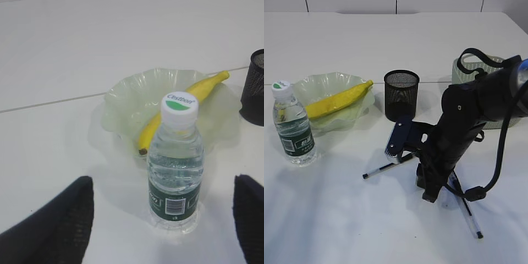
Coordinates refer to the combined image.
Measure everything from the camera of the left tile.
Give the lateral move that would center the gripper on the light green ruffled plate at (x=120, y=99). Roughly is fine. left by 3 inches
The light green ruffled plate at (x=120, y=99) is how far from the camera? Roughly is fine. about 18 inches
